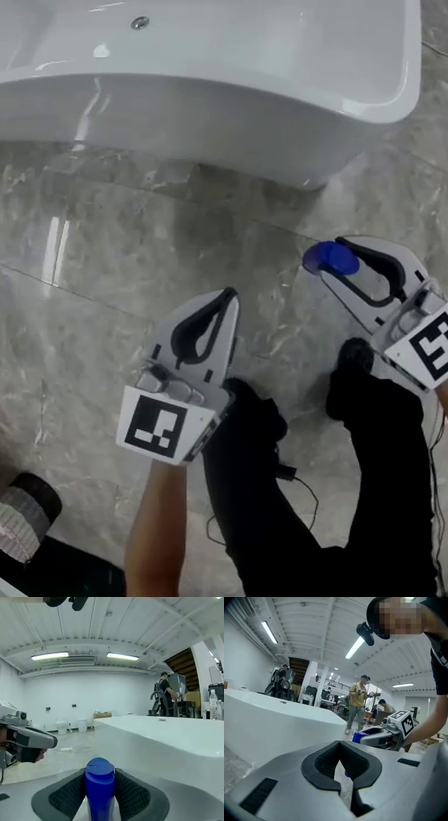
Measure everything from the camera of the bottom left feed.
<question>Tell me how far into the scene the spot at 99,707 sits, measured from the camera. In feet, please. A rough figure will do.</question>
<answer>~13 feet</answer>
<question>Give the depth of the spot at 49,707 relative to the camera. In feet, please. A rough figure will do.</question>
<answer>~11 feet</answer>
<question>How much distance lies between the spot at 141,647 and the spot at 122,761, point to point (feet)? A rough figure will do.</question>
<answer>~12 feet</answer>
<question>Give the range difference of the spot at 61,702 relative to the spot at 55,652. In feet, please. A rough figure will do.</question>
<answer>~4 feet</answer>
<question>Which is nearest the camera out of the spot at 122,761 and the spot at 156,757?</question>
<answer>the spot at 156,757</answer>
